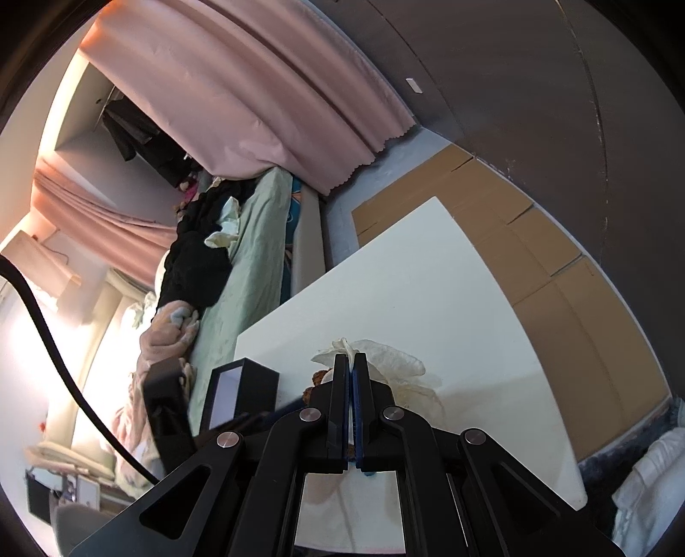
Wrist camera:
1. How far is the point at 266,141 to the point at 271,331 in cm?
125.9
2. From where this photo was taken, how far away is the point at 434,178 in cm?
109.3
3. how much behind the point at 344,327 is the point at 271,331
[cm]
11.1
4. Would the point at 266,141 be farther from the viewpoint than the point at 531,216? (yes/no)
Yes.
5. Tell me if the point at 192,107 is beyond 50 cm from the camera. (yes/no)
Yes.
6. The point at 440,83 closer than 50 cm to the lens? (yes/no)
No.
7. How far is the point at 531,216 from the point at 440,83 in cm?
58.1
